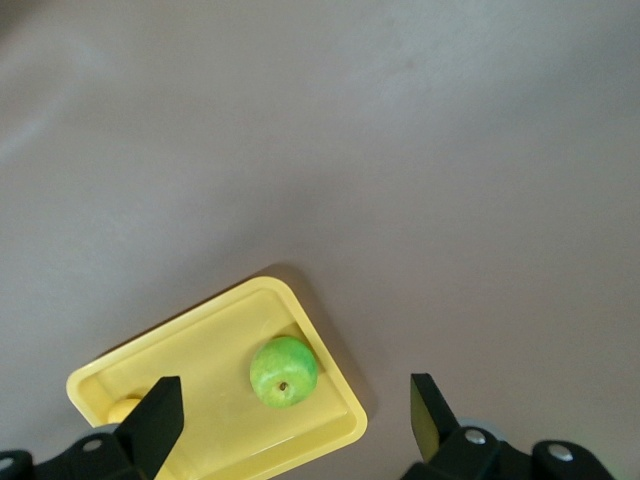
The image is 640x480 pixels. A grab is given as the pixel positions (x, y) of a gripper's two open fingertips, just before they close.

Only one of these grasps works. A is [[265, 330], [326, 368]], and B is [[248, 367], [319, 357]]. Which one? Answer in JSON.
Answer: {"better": "B", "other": "slips"}

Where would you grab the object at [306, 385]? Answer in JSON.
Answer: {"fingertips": [[248, 362], [320, 374]]}

